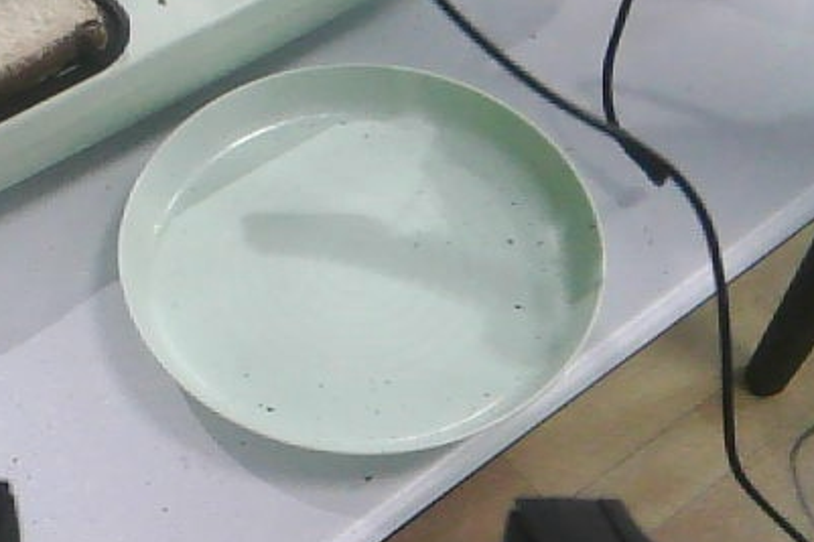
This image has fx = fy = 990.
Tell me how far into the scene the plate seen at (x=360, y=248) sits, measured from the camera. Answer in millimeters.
approx. 399 millimeters
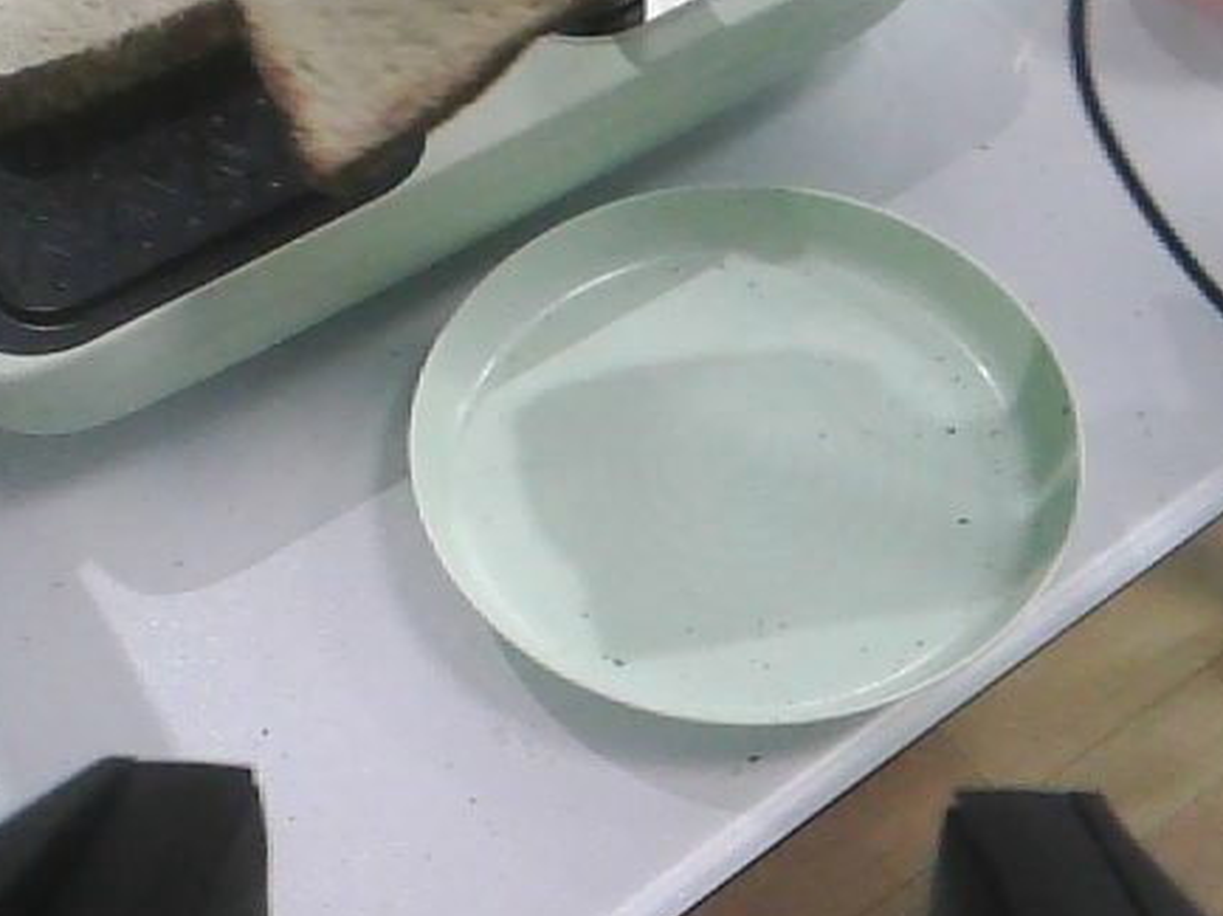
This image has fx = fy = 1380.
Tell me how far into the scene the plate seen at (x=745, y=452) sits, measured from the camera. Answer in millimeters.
approx. 396 millimeters
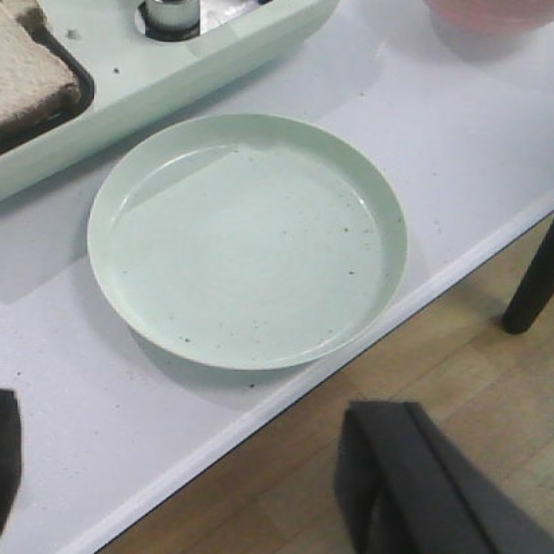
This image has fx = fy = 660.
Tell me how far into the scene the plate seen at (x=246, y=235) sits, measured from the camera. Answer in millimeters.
approx. 399 millimeters
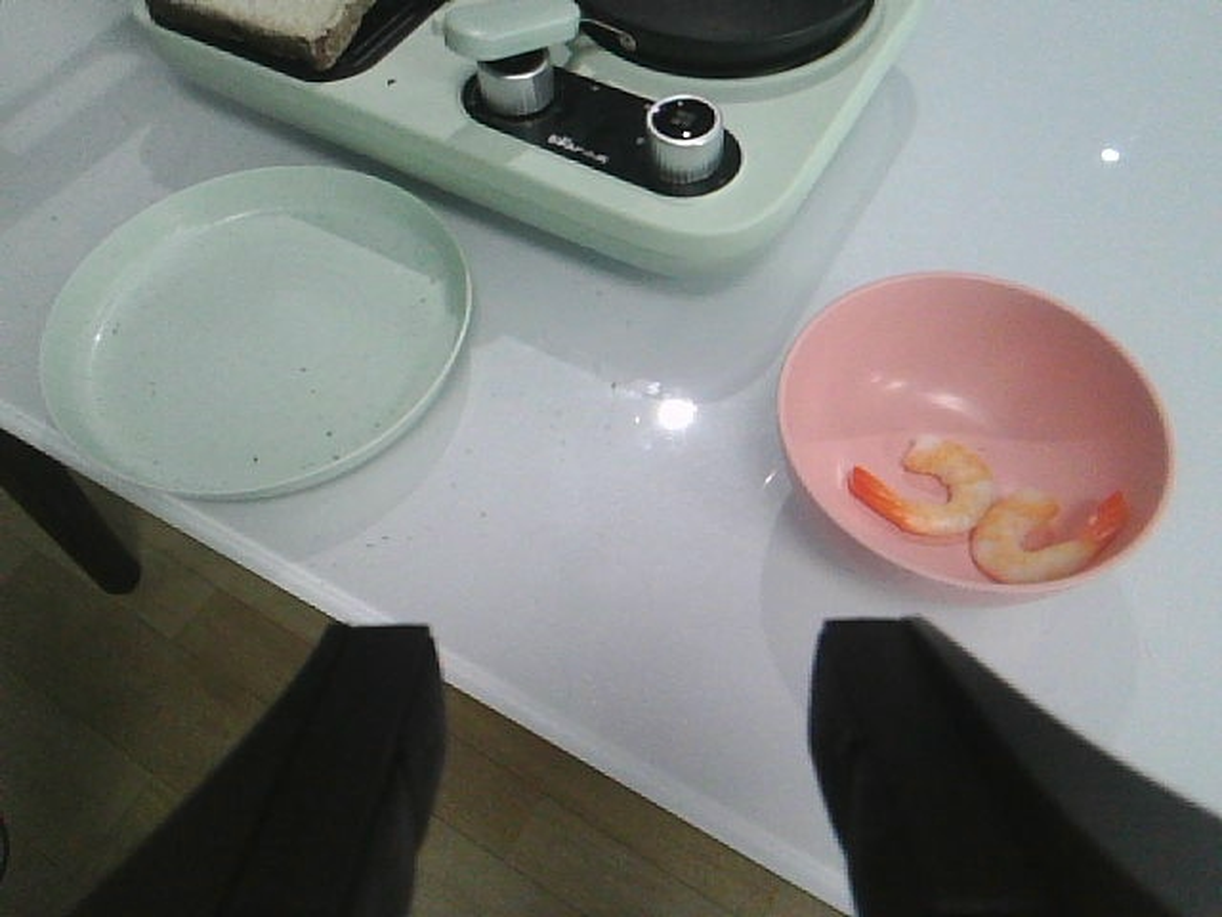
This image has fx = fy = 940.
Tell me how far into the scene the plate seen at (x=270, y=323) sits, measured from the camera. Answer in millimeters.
approx. 433 millimeters
